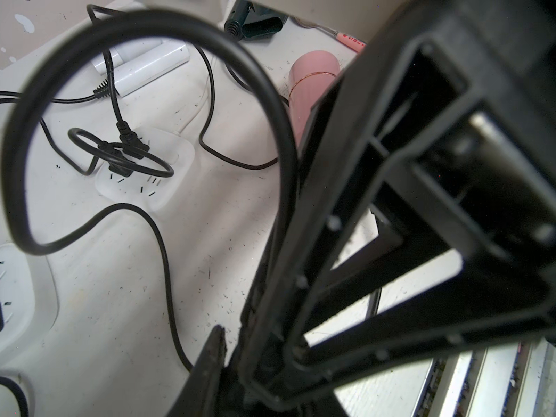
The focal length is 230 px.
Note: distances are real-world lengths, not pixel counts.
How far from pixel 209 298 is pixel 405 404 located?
0.623 feet

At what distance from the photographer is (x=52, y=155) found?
28.4 cm

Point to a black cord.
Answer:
(18, 151)

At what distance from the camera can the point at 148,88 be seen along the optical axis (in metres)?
0.338

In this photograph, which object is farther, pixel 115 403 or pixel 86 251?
pixel 86 251

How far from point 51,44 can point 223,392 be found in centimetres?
59.5

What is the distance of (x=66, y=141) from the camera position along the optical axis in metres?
0.294

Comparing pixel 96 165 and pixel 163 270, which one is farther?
pixel 96 165

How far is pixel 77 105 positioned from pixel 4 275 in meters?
0.243

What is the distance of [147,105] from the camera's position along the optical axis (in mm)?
326

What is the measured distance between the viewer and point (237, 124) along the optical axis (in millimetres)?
319

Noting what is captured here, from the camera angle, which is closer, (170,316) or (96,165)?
(170,316)

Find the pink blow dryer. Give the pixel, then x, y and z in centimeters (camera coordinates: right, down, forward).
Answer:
[313,76], at (3.8, -14.1, 26.9)

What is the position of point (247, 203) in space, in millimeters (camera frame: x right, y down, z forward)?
(-37, -6, 274)

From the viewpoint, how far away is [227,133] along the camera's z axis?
1.022 feet

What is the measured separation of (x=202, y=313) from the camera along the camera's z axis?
0.225 meters

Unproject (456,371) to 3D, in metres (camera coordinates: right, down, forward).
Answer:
(0.153, 0.132, 0.223)

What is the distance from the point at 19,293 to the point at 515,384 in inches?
17.39

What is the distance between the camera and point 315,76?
0.268m
